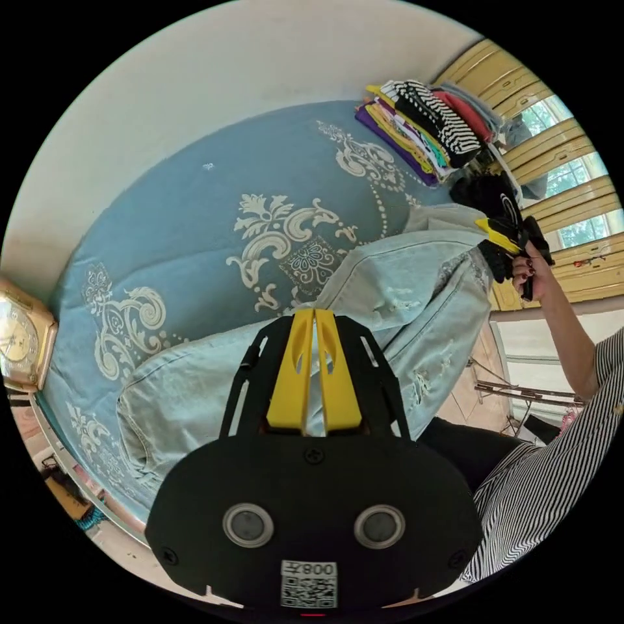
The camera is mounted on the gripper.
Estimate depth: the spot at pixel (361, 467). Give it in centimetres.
around 4.3 cm

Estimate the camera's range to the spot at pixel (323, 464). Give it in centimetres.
around 4.4 cm

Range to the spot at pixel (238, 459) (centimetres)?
around 4.4 cm

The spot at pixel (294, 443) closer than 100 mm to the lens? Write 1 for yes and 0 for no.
1

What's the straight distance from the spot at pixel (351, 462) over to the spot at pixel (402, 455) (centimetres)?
around 1.7 cm

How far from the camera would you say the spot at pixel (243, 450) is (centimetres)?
around 4.7 cm

